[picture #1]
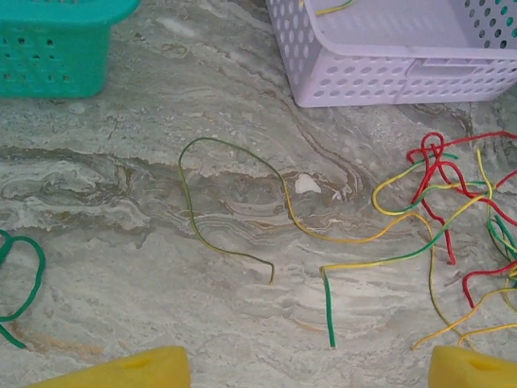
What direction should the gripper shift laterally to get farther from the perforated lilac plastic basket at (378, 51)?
left

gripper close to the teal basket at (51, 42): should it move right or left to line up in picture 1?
left

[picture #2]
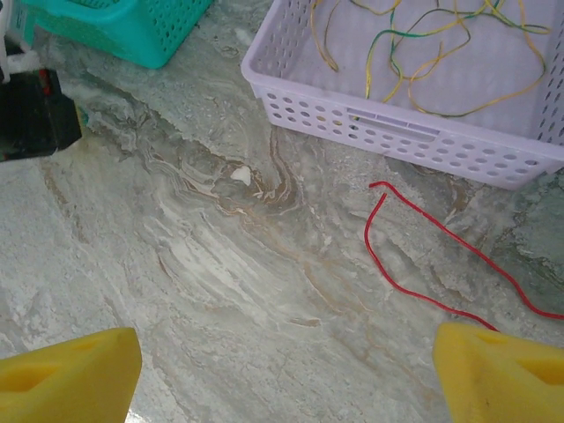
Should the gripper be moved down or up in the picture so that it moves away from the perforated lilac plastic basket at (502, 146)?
down

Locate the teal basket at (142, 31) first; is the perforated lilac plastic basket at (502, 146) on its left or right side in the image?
right

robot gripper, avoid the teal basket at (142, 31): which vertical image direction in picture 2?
down

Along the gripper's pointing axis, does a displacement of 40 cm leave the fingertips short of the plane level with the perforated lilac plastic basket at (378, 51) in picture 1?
no

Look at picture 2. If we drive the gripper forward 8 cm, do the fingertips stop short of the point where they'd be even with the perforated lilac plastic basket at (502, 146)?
yes

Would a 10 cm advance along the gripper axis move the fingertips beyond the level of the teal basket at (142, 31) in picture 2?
no

